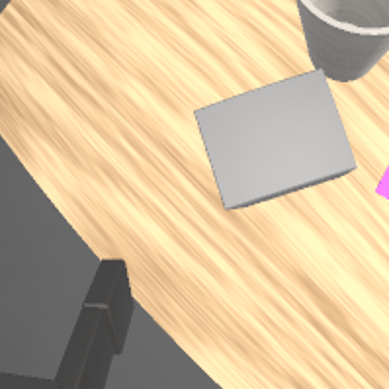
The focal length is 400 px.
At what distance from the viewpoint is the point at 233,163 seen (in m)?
0.19

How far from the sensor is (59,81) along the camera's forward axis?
302mm

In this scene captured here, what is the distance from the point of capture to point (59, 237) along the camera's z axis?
0.985ft

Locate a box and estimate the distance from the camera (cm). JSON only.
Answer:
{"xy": [274, 139], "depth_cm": 18.4}

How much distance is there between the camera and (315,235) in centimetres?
25.1
